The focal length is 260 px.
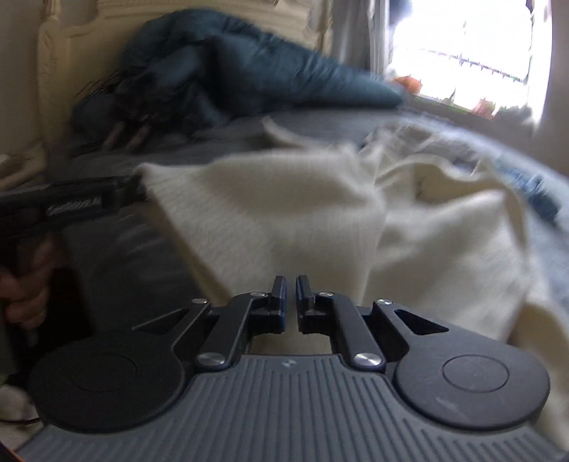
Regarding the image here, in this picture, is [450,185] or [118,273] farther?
[450,185]

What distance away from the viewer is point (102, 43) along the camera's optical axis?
0.679 meters

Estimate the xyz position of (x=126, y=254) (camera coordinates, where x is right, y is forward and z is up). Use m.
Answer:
(-0.189, 0.266, -0.037)

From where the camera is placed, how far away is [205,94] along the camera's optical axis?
0.744 metres

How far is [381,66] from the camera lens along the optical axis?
73.25 inches

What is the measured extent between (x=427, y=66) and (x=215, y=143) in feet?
8.938

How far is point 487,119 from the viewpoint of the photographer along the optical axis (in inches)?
59.77

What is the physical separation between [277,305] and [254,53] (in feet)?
3.064

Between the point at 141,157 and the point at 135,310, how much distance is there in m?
0.422

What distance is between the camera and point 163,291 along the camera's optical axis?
0.229 meters

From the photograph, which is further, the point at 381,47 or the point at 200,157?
the point at 381,47

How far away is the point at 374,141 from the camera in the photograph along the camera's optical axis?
66.7cm

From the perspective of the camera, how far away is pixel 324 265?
157 millimetres

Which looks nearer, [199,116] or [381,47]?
[199,116]

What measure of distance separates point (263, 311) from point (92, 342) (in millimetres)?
62

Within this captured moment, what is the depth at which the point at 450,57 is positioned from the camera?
1973mm

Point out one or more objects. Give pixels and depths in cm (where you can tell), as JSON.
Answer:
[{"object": "grey-blue bed sheet", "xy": [117, 256], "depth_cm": 26.1}, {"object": "cream knit sweater", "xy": [267, 213]}, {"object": "dark teal duvet", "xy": [249, 64], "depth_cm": 75.7}]

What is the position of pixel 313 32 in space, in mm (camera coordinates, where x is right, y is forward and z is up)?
(177, 1533, 1362)
